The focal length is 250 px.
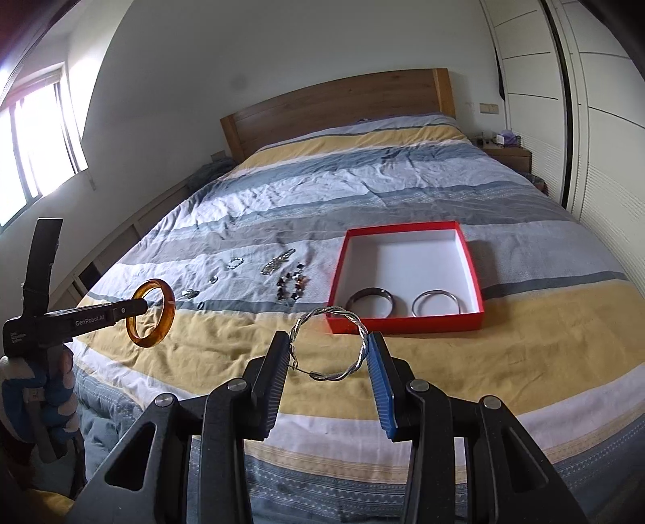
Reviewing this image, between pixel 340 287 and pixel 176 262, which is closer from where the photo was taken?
pixel 340 287

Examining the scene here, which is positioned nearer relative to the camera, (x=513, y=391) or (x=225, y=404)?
(x=225, y=404)

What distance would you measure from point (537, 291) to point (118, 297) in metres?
1.03

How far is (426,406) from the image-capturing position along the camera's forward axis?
66mm

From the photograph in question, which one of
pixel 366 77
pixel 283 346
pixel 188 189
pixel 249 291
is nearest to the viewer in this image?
pixel 283 346

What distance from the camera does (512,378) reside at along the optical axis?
0.20 m

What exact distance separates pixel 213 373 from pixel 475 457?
352 mm

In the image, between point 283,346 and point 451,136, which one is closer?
point 283,346

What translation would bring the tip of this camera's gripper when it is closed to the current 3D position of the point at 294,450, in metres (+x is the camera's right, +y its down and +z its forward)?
(-0.036, 0.143, 0.077)

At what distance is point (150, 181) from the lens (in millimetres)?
1500

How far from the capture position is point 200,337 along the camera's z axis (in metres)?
0.38

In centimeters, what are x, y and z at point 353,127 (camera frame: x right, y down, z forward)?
(16.3, -95.8, 141.8)

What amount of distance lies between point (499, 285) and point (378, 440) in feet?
0.90

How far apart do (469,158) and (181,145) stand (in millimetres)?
2219

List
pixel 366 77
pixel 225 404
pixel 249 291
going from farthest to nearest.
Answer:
pixel 366 77 > pixel 249 291 > pixel 225 404

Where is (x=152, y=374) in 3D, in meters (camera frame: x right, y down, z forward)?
(-0.307, 0.173, 0.328)

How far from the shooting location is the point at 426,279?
1.209 ft

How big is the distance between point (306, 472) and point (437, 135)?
1.54 metres

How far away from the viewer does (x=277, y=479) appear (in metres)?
0.18

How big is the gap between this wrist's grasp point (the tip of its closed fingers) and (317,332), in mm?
218

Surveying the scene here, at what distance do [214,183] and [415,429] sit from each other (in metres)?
1.73

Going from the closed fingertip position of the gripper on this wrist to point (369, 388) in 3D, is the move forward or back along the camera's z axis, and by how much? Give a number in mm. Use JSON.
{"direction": "forward", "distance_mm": 132}

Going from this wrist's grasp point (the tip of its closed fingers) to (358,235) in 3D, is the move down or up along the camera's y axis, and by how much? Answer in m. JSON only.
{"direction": "up", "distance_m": 0.110}

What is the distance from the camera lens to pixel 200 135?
1.82 m

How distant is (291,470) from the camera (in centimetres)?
18.7

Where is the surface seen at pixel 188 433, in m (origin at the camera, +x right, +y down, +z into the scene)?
(-0.047, 0.054, 0.061)

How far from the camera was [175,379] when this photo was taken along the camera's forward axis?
0.31 m
